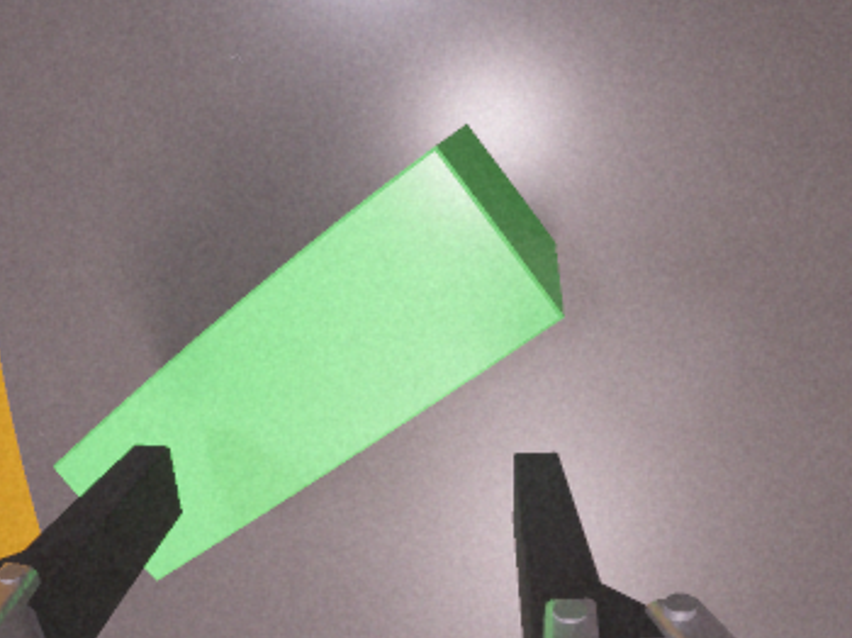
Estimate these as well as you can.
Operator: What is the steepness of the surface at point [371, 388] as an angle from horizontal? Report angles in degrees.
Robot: 0°
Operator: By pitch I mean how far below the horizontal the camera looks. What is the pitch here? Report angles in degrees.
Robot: 69°
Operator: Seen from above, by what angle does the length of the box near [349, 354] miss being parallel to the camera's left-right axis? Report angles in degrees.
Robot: 38°
